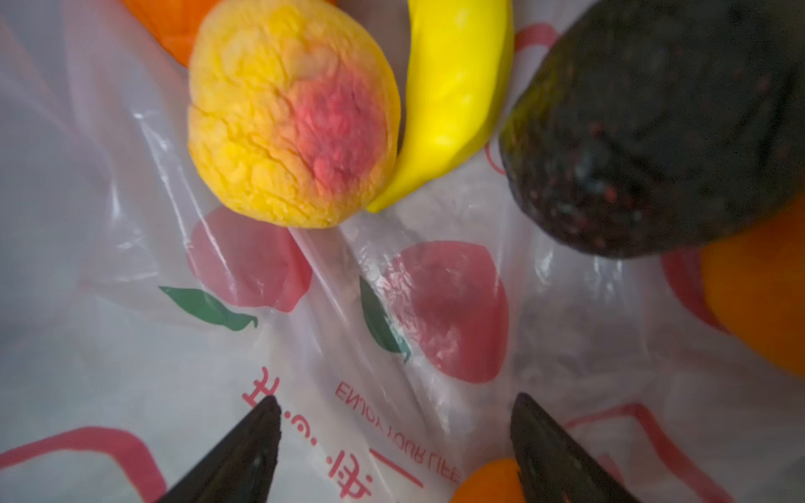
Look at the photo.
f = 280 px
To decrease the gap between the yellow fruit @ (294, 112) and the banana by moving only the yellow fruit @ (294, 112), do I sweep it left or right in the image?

Right

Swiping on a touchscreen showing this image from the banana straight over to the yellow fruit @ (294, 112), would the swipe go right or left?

Left

